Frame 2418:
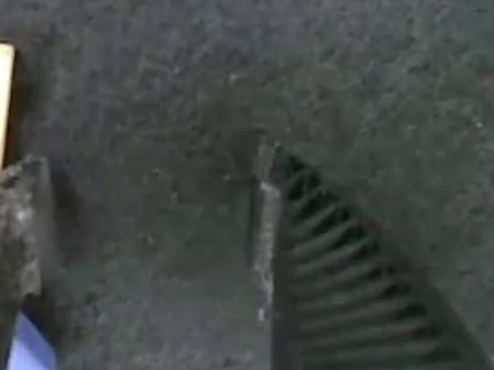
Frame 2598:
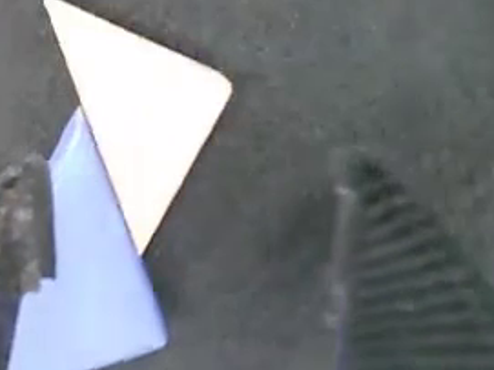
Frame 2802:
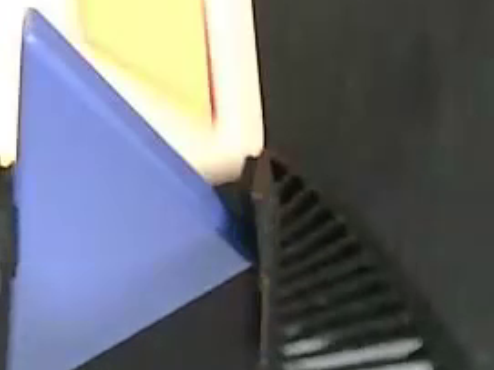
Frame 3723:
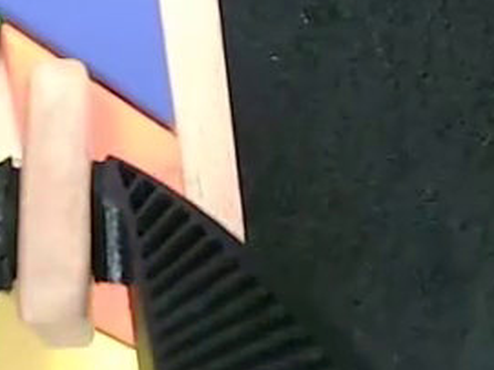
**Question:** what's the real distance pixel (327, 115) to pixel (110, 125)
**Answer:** Pixel (327, 115) and pixel (110, 125) sit about 4.7 centimeters from each other.

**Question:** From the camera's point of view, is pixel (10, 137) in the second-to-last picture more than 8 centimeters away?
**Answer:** yes

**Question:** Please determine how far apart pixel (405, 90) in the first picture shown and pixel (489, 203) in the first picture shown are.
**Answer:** In the real scene, pixel (405, 90) in the first picture shown and pixel (489, 203) in the first picture shown are separated by 2.4 centimeters, point to point.

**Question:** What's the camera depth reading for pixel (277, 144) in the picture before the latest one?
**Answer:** The distance between the lens and pixel (277, 144) in the picture before the latest one is 20.8 centimeters.

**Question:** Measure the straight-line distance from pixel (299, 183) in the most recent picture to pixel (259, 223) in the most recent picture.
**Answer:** The straight-line distance between pixel (299, 183) in the most recent picture and pixel (259, 223) in the most recent picture is 1.1 centimeters.

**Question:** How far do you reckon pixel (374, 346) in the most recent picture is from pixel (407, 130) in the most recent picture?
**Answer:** The estimated distance from pixel (407, 130) in the most recent picture to pixel (374, 346) in the most recent picture is 4.9 centimeters.

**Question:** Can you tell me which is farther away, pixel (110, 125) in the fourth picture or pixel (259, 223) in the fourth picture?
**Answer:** Of pixel (110, 125) in the fourth picture and pixel (259, 223) in the fourth picture, the camera is farther from pixel (259, 223) in the fourth picture.

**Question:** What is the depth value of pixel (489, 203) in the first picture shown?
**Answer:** The estimated depth of pixel (489, 203) in the first picture shown from the camera is 13.9 centimeters.

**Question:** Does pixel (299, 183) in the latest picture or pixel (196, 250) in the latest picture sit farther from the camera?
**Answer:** In terms of distance to the camera, between pixel (299, 183) in the latest picture and pixel (196, 250) in the latest picture the larger belongs to pixel (299, 183) in the latest picture.

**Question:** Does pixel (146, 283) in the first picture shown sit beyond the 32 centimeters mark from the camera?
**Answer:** no

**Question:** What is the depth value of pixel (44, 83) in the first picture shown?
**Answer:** From the lens, pixel (44, 83) in the first picture shown is about 11.7 centimeters away.

